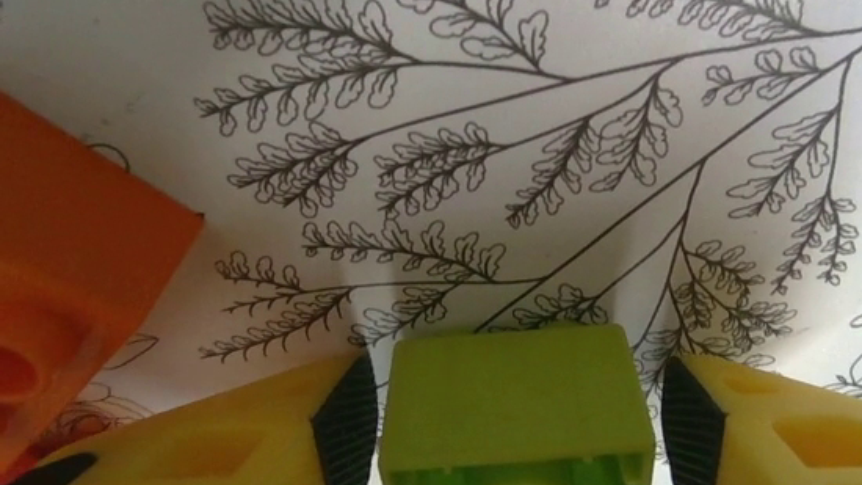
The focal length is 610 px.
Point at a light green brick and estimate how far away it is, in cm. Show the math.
Pixel: (510, 388)
Endpoints: (384, 430), (652, 430)
Size in the image = 652 - 384 = 268 px
Physical size: about 3.1 cm
Depth = focal length * physical size / size in the image = 610 * 3.1 / 268 = 7.1 cm
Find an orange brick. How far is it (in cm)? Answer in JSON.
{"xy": [71, 239], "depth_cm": 6.2}
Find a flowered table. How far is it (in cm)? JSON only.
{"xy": [627, 19], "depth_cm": 6.7}
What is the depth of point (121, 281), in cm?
6.4
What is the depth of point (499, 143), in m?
0.074
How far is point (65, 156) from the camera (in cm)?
6.8
